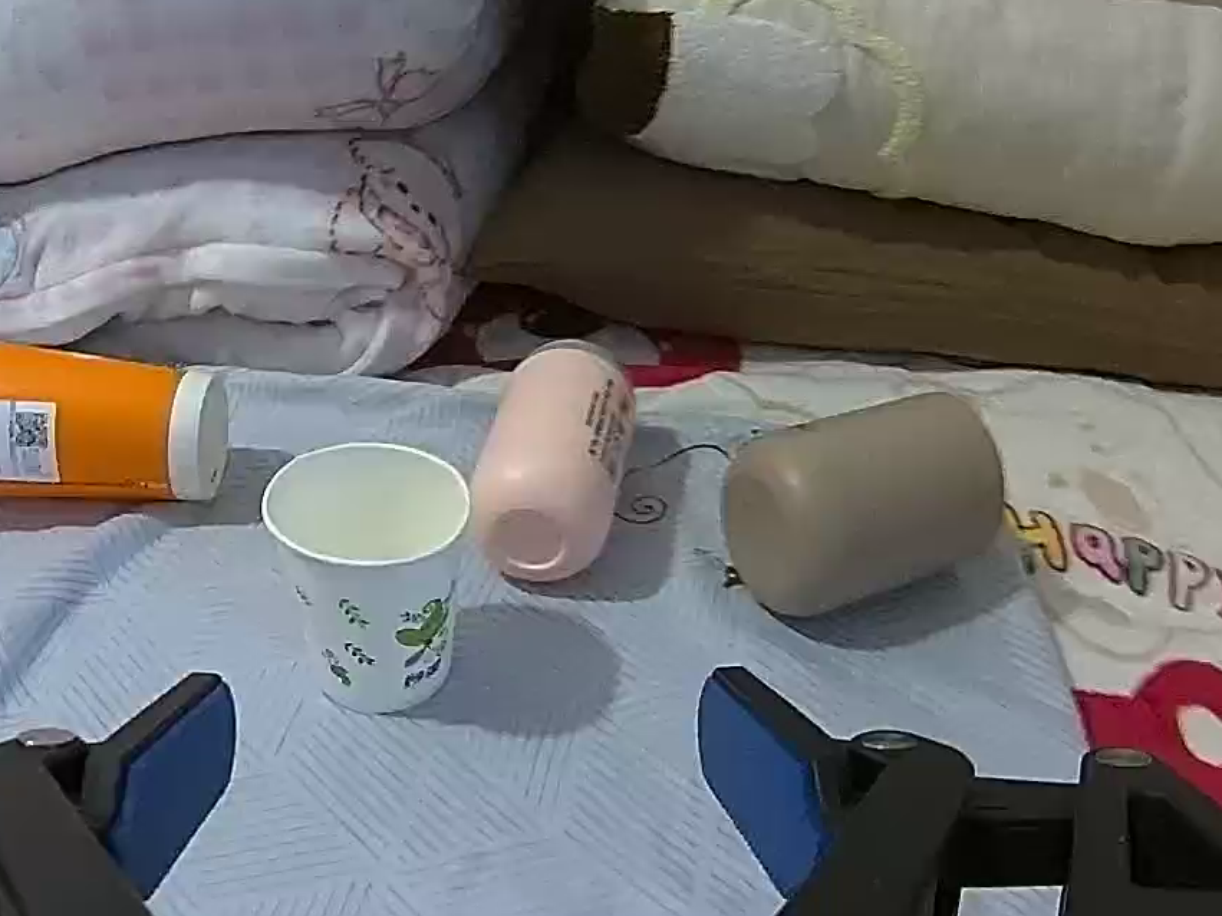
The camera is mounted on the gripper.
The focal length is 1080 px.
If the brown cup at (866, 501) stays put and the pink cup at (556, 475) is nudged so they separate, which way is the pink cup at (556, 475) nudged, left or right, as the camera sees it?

left

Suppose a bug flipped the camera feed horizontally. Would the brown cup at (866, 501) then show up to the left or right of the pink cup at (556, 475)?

left

